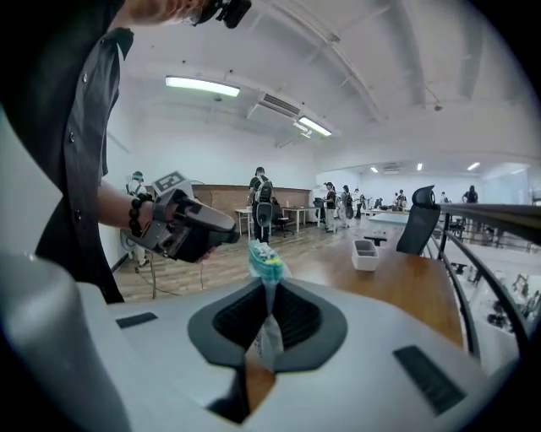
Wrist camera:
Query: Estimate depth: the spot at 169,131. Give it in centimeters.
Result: Looks like 222.2 centimeters.
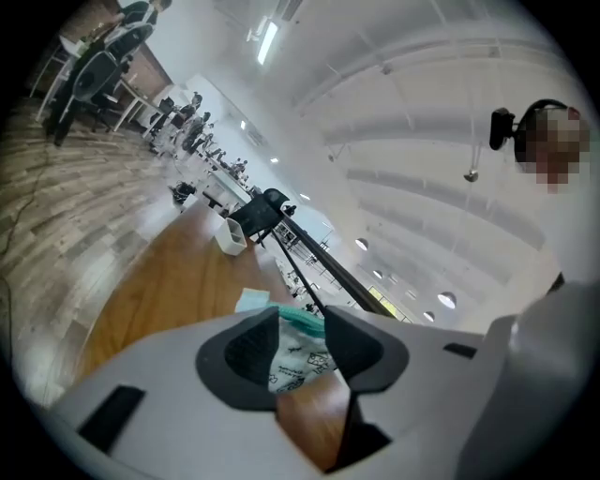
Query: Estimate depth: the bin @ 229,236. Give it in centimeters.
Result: Looks like 49.4 centimeters.
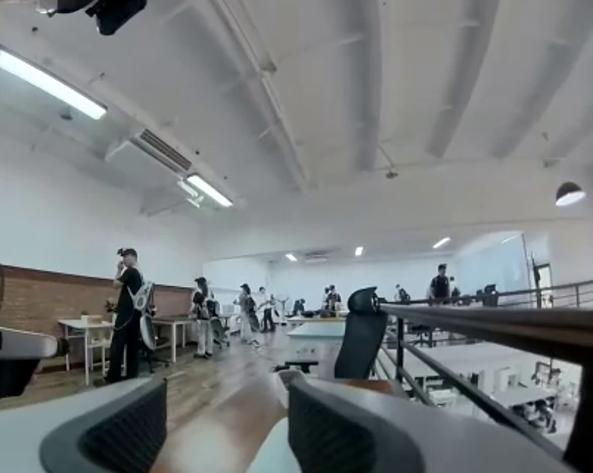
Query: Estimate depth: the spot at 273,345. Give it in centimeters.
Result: Looks like 472.3 centimeters.
